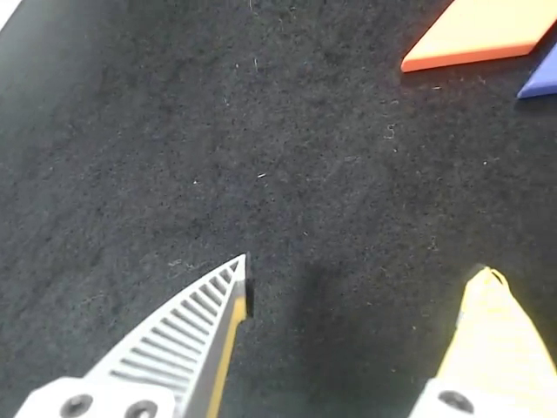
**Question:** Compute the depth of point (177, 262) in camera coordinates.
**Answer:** 15.4 centimetres from the camera.

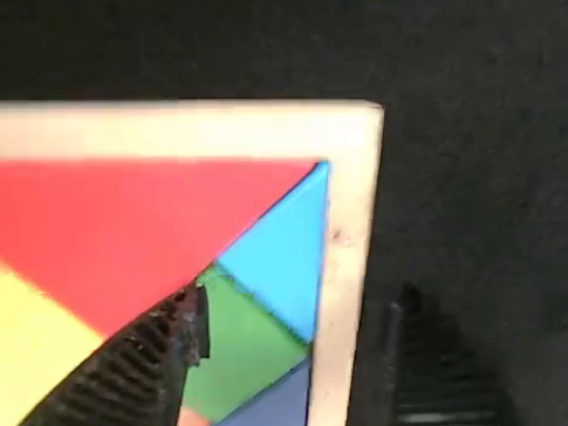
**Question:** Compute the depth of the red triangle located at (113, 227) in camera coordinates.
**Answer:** 13.2 centimetres from the camera.

